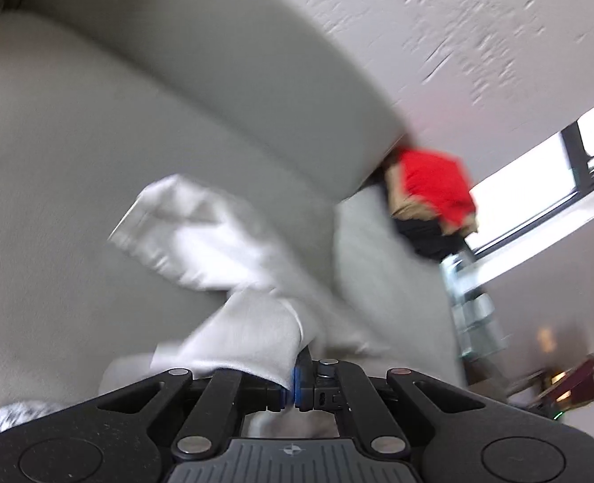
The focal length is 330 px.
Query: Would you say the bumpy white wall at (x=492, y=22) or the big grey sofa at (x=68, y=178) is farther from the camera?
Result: the bumpy white wall
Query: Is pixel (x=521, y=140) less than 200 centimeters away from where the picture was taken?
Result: yes
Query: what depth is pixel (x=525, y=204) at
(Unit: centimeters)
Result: approx. 110.1 centimeters
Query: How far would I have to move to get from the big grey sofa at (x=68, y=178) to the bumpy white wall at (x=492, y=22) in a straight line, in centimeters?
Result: approx. 88.6 centimeters
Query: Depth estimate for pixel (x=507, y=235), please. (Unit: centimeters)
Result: approx. 121.1 centimeters
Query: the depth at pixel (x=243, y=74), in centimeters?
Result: approx. 56.0 centimeters
